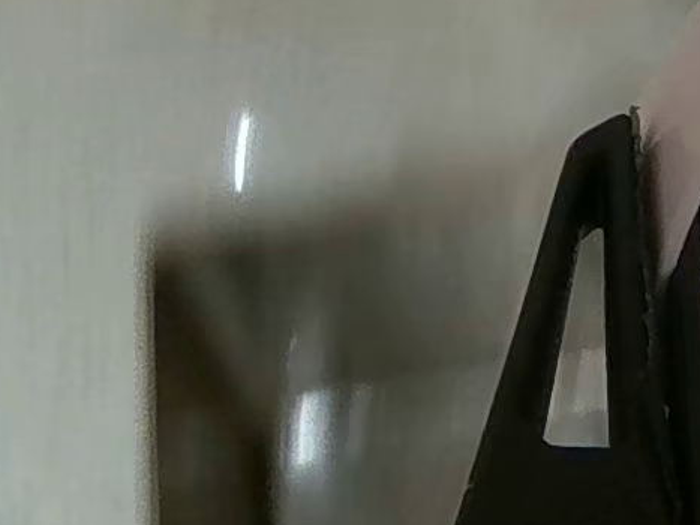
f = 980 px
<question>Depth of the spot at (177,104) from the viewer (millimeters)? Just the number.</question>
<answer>409</answer>
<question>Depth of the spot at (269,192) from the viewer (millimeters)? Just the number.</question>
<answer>389</answer>
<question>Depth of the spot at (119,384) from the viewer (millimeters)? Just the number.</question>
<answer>357</answer>
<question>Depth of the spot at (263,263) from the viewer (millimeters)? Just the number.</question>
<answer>393</answer>
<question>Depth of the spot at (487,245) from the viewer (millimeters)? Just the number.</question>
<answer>416</answer>
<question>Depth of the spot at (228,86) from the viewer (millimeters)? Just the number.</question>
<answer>413</answer>
